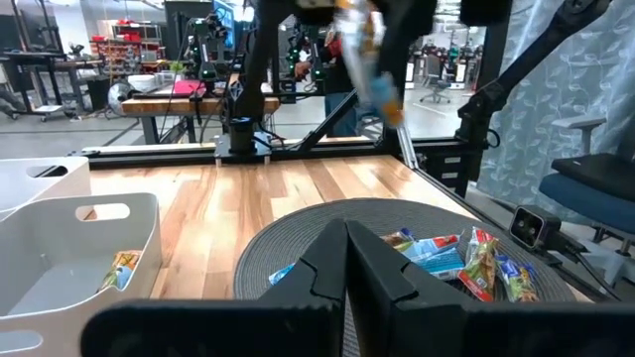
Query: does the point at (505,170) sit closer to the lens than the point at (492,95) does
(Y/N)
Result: N
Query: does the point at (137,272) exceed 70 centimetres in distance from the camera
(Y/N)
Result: N
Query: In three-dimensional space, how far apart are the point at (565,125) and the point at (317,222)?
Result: 170.1 centimetres
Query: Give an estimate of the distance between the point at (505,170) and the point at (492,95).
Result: 210.3 centimetres
